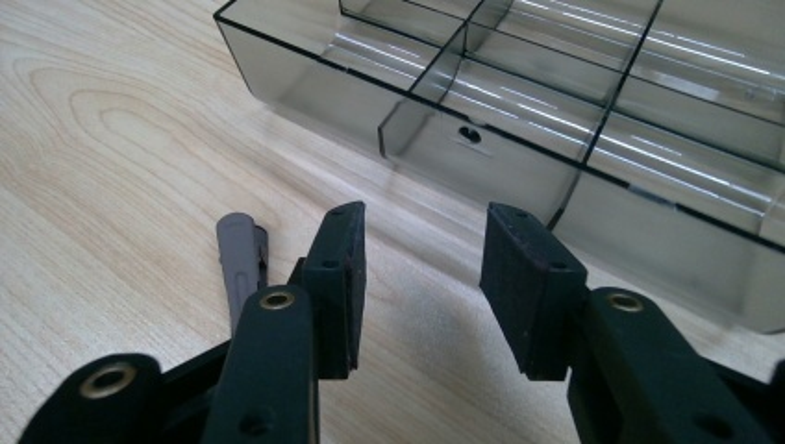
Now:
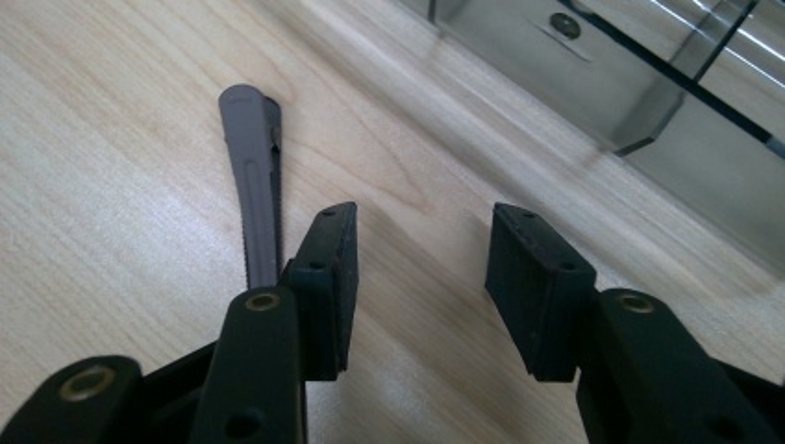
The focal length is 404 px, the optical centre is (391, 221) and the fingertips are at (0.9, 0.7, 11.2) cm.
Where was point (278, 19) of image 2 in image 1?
[267, 170]
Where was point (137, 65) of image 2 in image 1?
[150, 213]
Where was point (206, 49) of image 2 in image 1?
[208, 196]
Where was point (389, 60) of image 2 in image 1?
[355, 189]
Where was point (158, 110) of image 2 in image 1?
[163, 245]
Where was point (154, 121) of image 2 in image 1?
[159, 254]
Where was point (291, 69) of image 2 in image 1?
[276, 204]
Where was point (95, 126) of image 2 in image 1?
[107, 264]
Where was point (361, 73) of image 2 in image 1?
[333, 201]
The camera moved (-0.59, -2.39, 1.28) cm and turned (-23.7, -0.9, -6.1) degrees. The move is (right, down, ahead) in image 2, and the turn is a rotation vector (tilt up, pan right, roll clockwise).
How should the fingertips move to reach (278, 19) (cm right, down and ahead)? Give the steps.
In image 1: (267, 170)
Lens distortion: small
Corrected for the turn = (267, 170) rotated by (23.7, 0.9, 6.1) degrees = (271, -36)
Parallax in y = -36 - 19 = -55 px
Pixels from centre = -36 - 221 = -257 px
Depth = (focal length * move down - pixels from centre * move ahead) / parallax = (404 * (-2.39) - (-257) * 1.28) / (-55) = (-965.56 - (-328.96)) / (-55) = -636.6 / (-55) = 11.6 cm
Right of the camera = (x - centre x) * depth / focal length = (278 - 391) * 11.6 / 404 = -3.2 cm
Down from the camera = (y - centre y) * depth / focal length = (19 - 221) * 11.6 / 404 = -5.8 cm
Offset = (right, down, depth) - fingertips = (-3.2, -5.8, 11.6) - (0.9, 0.7, 11.2) = (-4.1, -6.5, 0.4) cm
Between the fingers? no
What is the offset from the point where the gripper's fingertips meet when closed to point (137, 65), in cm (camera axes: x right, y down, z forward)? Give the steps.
In image 1: (150, 213)
Lens distortion: small
Corrected for the turn = (150, 213) rotated by (23.7, 0.9, 6.1) degrees = (143, 6)
Parallax in y = 6 - 65 = -59 px
Pixels from centre = 6 - 221 = -215 px
Depth = (focal length * move down - pixels from centre * move ahead) / parallax = (404 * (-2.39) - (-215) * 1.28) / (-59) = (-965.56 - (-275.2)) / (-59) = -690.36 / (-59) = 11.7 cm
Right of the camera = (x - centre x) * depth / focal length = (137 - 391) * 11.7 / 404 = -7.4 cm
Down from the camera = (y - centre y) * depth / focal length = (65 - 221) * 11.7 / 404 = -4.5 cm
Offset = (right, down, depth) - fingertips = (-7.4, -4.5, 11.7) - (0.9, 0.7, 11.2) = (-8.3, -5.2, 0.5) cm
Between the fingers? no
